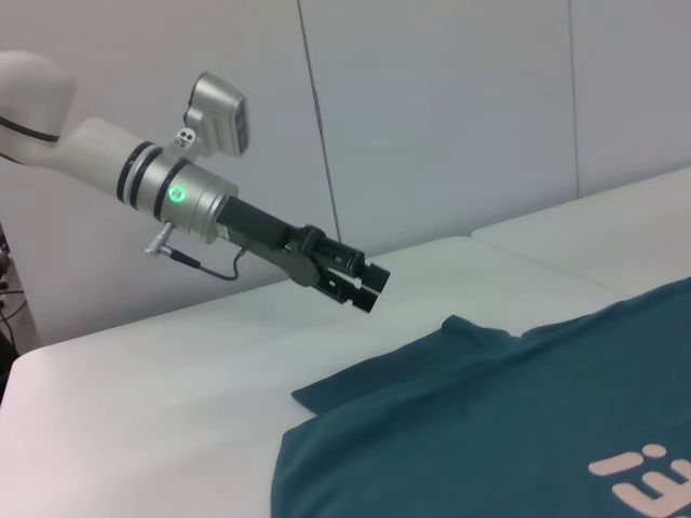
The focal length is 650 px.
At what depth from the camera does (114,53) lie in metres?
0.768

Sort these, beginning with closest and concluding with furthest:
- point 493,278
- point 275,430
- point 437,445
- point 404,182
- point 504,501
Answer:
point 504,501 < point 437,445 < point 275,430 < point 493,278 < point 404,182

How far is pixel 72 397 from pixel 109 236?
245mm

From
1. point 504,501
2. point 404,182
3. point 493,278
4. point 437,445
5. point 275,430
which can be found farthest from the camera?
point 404,182

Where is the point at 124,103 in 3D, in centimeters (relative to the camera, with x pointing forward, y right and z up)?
(78.7, -27.1, 18.9)

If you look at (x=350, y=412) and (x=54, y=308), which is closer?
(x=350, y=412)

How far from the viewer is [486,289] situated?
0.722 meters

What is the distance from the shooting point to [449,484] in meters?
0.416

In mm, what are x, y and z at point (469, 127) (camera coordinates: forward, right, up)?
(935, 167, 190)

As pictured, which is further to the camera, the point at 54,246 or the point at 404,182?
the point at 404,182

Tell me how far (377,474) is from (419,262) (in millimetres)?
441

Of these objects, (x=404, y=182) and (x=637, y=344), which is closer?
(x=637, y=344)

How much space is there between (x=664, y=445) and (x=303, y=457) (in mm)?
237

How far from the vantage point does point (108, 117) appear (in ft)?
2.576

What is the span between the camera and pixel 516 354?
0.552m

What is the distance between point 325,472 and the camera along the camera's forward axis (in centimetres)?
44.8

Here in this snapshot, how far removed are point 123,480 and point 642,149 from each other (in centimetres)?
89.6

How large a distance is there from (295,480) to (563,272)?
0.420m

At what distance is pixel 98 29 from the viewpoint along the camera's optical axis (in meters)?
0.756

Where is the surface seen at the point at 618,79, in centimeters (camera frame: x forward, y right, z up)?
(98.8, 39.8, 27.2)

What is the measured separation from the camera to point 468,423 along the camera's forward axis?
1.553 feet

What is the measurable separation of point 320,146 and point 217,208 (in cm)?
38.6

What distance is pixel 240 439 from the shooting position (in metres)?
0.518
